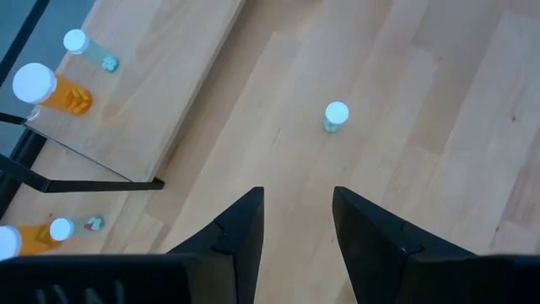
Compared with the small pale bluish-green bottle at (79, 45), does the white round cap at (62, 226) have more room between it and the photo's top edge?
Options: no | yes
yes
Turn the image a quarter turn counterclockwise. Which of the white round cap at (62, 226) or the small pale bluish-green bottle at (79, 45) would then be further left?
Options: the white round cap | the small pale bluish-green bottle
the small pale bluish-green bottle
To push the small pale bluish-green bottle at (79, 45) off the nearer of the photo's left and right edges, which side of it do I poke, left or right?
Options: right | left
right
